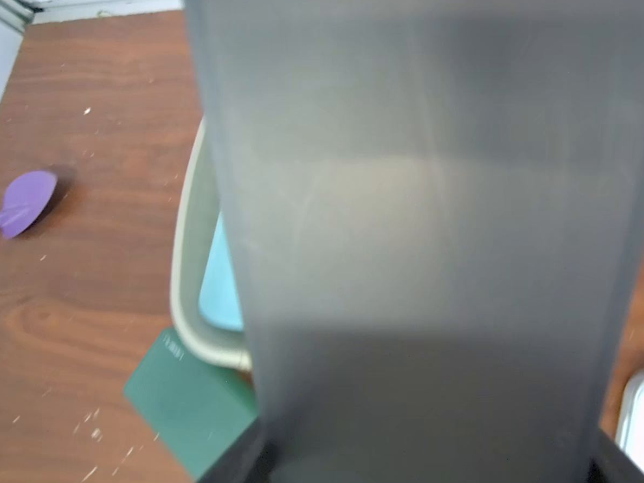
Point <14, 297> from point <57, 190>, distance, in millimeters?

124

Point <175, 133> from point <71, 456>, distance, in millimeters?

328

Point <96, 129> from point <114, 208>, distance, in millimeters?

119

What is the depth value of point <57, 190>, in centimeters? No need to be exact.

53

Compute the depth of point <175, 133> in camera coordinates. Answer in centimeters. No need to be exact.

49

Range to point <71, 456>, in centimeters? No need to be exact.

43

